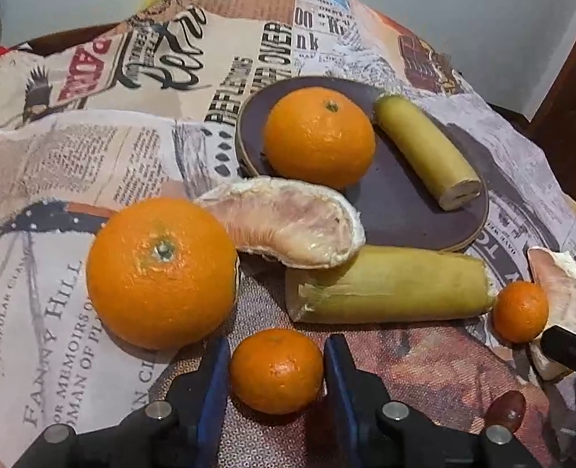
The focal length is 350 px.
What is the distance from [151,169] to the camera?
20.3 cm

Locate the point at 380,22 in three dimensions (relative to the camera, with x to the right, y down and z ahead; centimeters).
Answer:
(17.6, -40.4, 55.6)

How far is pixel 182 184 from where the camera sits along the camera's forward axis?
0.200m

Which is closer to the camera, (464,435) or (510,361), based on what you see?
(464,435)

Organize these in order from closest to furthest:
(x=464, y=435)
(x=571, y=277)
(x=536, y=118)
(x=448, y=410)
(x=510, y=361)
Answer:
(x=464, y=435) < (x=448, y=410) < (x=510, y=361) < (x=571, y=277) < (x=536, y=118)

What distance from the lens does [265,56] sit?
40.9 cm

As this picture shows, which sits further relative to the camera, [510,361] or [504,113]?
[504,113]

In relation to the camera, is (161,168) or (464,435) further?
(161,168)

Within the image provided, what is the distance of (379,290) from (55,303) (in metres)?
0.146

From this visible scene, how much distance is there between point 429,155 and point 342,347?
172mm

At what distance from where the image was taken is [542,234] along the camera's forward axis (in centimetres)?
24.7

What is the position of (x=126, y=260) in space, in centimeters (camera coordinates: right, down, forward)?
(-5.7, 0.9, 11.3)

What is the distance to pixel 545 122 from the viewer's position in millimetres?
1740

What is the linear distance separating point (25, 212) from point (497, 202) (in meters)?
0.339

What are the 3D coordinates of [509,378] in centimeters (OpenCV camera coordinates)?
(12.3, 7.7, 15.1)

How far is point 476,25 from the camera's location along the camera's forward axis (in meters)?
1.402

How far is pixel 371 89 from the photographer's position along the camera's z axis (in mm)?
299

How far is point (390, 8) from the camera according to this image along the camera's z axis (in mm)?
1320

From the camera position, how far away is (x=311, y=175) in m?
0.190

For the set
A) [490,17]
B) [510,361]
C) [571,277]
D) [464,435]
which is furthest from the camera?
[490,17]

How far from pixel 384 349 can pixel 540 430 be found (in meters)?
0.108

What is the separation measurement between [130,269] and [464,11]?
1.931 m

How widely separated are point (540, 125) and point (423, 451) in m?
2.516
